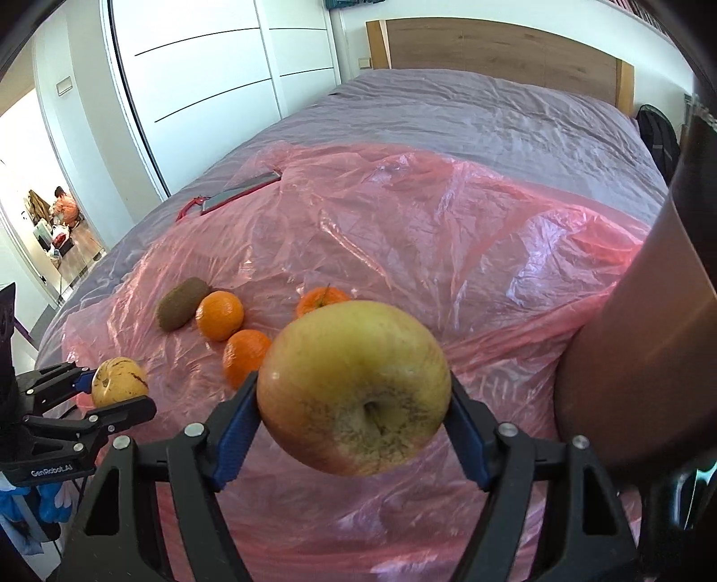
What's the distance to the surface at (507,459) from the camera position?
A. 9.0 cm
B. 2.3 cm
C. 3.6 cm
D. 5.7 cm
D.
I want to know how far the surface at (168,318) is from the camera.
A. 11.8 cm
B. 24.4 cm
B.
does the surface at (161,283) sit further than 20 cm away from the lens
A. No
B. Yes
B.
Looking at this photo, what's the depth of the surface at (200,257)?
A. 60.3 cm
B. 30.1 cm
B.
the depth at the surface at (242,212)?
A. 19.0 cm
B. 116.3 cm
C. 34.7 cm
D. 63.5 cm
C.
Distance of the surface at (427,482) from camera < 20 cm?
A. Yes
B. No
A.
